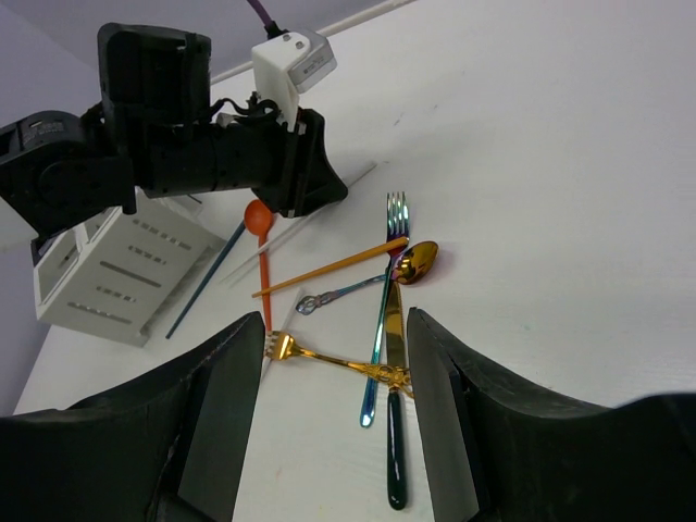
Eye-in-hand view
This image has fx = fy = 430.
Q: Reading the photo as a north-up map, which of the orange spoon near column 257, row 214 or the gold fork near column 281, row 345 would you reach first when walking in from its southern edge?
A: The gold fork
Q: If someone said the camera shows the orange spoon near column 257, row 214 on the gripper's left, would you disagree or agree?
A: Agree
